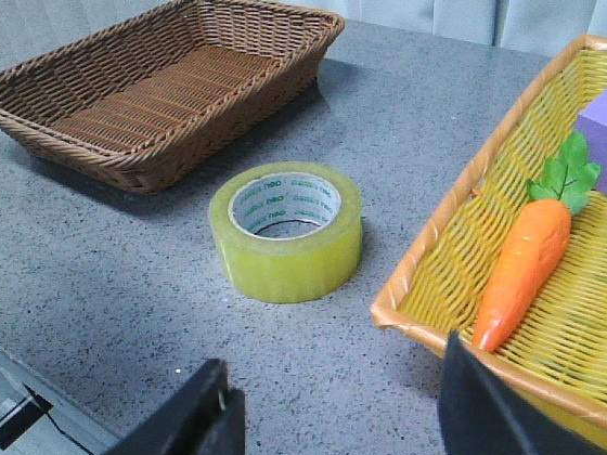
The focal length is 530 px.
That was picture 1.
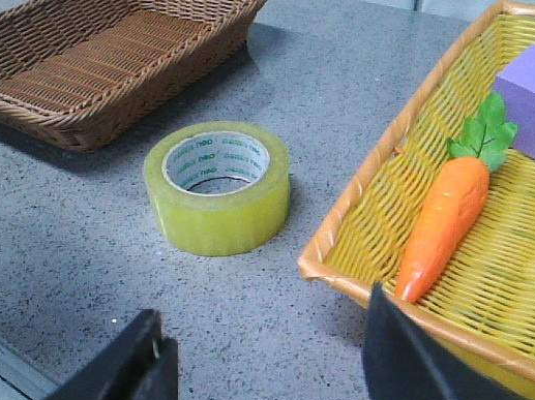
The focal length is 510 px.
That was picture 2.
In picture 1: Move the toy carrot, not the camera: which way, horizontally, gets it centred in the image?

left

